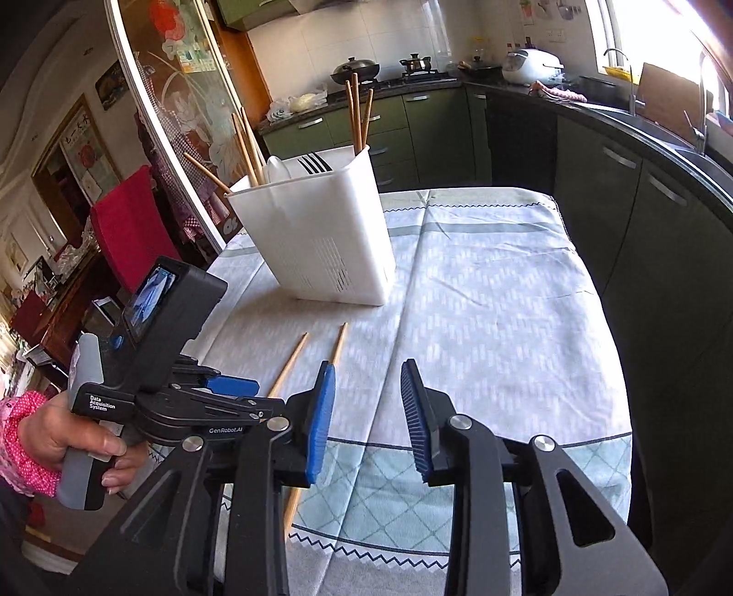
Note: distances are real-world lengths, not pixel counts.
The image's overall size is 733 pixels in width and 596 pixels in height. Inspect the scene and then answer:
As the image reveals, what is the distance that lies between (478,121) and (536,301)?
157.2 centimetres

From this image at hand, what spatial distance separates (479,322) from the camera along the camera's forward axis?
0.259m

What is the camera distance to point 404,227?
39.7 cm

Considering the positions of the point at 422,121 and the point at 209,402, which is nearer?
the point at 209,402

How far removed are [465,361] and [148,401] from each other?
241 millimetres

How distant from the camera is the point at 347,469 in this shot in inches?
7.80

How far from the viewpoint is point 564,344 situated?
8.39 inches

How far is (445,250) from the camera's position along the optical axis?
1.115 feet

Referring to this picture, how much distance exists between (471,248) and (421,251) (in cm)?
6.5

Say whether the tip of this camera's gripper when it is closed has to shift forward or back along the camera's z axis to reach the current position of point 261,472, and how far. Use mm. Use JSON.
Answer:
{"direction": "back", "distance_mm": 71}

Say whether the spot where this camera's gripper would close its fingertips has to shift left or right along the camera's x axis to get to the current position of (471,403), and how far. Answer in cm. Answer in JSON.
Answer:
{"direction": "right", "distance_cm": 8.7}

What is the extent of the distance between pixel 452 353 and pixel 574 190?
0.909 metres

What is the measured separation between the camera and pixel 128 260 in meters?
0.792

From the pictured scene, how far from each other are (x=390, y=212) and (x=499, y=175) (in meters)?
1.262

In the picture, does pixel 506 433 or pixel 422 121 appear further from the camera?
pixel 422 121

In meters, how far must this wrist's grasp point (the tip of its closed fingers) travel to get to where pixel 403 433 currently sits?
0.109

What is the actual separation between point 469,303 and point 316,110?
160.6 cm

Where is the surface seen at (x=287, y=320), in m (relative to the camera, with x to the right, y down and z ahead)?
(-0.093, 0.021, 0.332)

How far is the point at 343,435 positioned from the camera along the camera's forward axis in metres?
0.219

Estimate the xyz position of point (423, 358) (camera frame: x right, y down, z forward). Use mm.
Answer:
(54, 51, 250)

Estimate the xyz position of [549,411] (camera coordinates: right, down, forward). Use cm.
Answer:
(15.1, 8.8, 18.1)

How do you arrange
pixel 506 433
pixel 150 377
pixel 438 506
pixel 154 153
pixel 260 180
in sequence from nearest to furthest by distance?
pixel 150 377 < pixel 438 506 < pixel 506 433 < pixel 260 180 < pixel 154 153

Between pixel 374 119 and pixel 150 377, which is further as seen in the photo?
pixel 374 119

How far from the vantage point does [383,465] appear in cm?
19.4

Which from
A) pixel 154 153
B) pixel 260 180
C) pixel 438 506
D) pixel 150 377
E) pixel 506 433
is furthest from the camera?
pixel 154 153

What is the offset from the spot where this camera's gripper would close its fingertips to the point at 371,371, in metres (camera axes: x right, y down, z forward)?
(0.006, 0.027, 0.127)

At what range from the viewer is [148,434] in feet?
0.366
